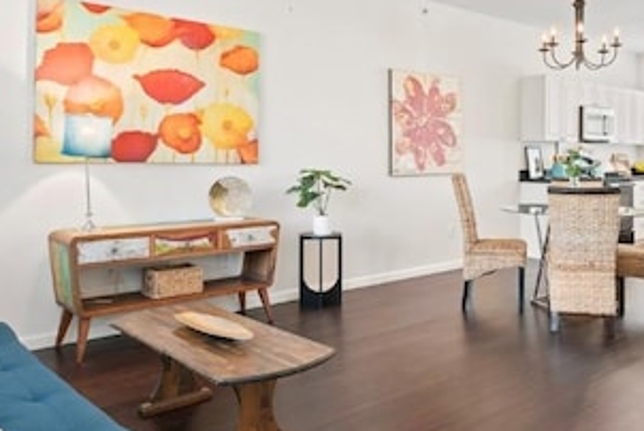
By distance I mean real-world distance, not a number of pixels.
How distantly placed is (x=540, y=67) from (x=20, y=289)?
5889 mm

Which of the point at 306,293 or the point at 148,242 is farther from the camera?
the point at 306,293

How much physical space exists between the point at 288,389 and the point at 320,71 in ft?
9.60

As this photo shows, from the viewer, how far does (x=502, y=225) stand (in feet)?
24.1

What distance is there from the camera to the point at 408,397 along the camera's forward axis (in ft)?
11.1

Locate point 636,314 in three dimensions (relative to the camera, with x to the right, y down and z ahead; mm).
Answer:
(2332, 734, 4742)

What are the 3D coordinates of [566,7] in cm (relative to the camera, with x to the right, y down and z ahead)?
(250, -212, 634)

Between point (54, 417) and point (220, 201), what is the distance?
273cm

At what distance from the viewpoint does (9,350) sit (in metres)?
2.96

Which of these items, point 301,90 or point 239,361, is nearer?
point 239,361

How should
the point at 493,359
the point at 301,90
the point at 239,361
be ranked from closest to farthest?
the point at 239,361
the point at 493,359
the point at 301,90

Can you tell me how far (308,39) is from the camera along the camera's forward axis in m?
5.49

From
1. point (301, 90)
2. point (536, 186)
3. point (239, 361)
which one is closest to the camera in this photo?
point (239, 361)

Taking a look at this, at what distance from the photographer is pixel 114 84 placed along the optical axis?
455cm

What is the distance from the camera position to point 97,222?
458 centimetres

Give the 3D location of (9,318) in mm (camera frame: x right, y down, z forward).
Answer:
(-1819, 586, 4337)

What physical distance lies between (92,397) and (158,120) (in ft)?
6.33

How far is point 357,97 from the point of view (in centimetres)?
585

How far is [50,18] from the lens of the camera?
4279 millimetres

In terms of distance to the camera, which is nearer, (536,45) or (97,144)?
(97,144)

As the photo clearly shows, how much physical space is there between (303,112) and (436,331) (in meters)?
2.12

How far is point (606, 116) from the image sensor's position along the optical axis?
786cm

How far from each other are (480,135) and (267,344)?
4796 mm
